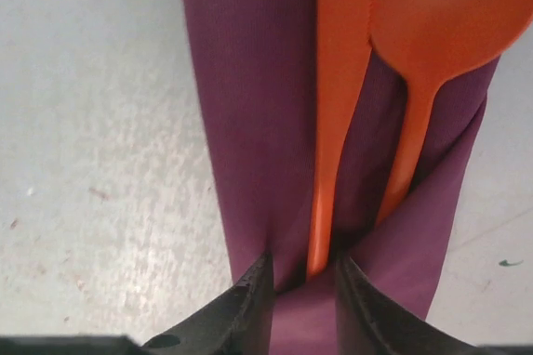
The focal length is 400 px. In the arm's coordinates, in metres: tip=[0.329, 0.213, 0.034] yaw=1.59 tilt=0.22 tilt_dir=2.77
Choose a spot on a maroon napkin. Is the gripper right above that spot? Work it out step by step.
Maroon napkin: pixel (251, 31)
Where the gripper would land: (303, 256)
Error right in the image ~ -0.013 m
Error up in the image ~ 0.076 m
Image right, in the arm's axes = (cos(yaw), sin(yaw)) = (cos(1.59), sin(1.59)) = (-0.019, 1.000)
Image up, in the arm's axes = (-sin(yaw), cos(yaw)) = (-1.000, -0.019)
Move = error right * image right + error up * image up = -0.013 * (-0.019, 1.000) + 0.076 * (-1.000, -0.019) = (-0.076, -0.014) m
New position = tip + move = (0.329, 0.213) + (-0.076, -0.014) = (0.253, 0.199) m
Length of the move = sqrt((-0.076)**2 + (-0.014)**2) = 0.077 m
Lined up (within 0.02 m)? 0.077 >= 0.02, so no
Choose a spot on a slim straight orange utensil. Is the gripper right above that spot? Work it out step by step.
Slim straight orange utensil: pixel (341, 54)
Where the gripper would land: (303, 256)
Error right in the image ~ 0.011 m
Error up in the image ~ 0.072 m
Image right, in the arm's axes = (cos(yaw), sin(yaw)) = (cos(1.59), sin(1.59)) = (-0.019, 1.000)
Image up, in the arm's axes = (-sin(yaw), cos(yaw)) = (-1.000, -0.019)
Move = error right * image right + error up * image up = 0.011 * (-0.019, 1.000) + 0.072 * (-1.000, -0.019) = (-0.072, 0.010) m
New position = tip + move = (0.329, 0.213) + (-0.072, 0.010) = (0.257, 0.223) m
Length of the move = sqrt((-0.072)**2 + 0.010**2) = 0.073 m
Lined up (within 0.02 m)? 0.073 >= 0.02, so no
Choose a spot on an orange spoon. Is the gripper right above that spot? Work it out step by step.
Orange spoon: pixel (440, 32)
Where the gripper would land: (303, 256)
Error right in the image ~ 0.037 m
Error up in the image ~ 0.078 m
Image right, in the arm's axes = (cos(yaw), sin(yaw)) = (cos(1.59), sin(1.59)) = (-0.019, 1.000)
Image up, in the arm's axes = (-sin(yaw), cos(yaw)) = (-1.000, -0.019)
Move = error right * image right + error up * image up = 0.037 * (-0.019, 1.000) + 0.078 * (-1.000, -0.019) = (-0.079, 0.036) m
New position = tip + move = (0.329, 0.213) + (-0.079, 0.036) = (0.250, 0.249) m
Length of the move = sqrt((-0.079)**2 + 0.036**2) = 0.087 m
Lined up (within 0.02 m)? 0.087 >= 0.02, so no
